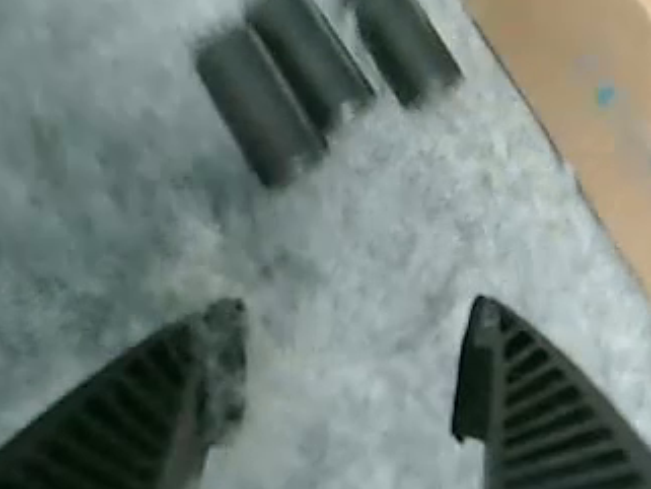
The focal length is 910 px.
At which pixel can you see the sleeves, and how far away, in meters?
[315,61], 0.215 meters

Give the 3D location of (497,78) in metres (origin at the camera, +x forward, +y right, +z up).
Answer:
(0.256, 0.049, 0.047)

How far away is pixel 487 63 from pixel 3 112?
133mm

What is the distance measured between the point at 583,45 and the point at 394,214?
0.066 metres

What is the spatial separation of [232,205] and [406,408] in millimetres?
61

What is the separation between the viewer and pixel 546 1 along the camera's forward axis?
0.234 meters

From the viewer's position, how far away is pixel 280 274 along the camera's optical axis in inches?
8.25

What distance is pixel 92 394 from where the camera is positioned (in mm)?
103

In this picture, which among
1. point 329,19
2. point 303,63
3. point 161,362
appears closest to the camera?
point 161,362

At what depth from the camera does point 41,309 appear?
186 mm

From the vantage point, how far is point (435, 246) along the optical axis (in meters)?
0.229

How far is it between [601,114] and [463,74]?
0.038 metres

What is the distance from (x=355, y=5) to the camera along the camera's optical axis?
23.1 cm

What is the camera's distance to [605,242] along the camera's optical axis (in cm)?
25.2

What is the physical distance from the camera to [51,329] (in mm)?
186

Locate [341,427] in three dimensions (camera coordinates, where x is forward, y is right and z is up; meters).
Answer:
(0.204, 0.003, -0.039)

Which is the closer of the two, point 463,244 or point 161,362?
point 161,362
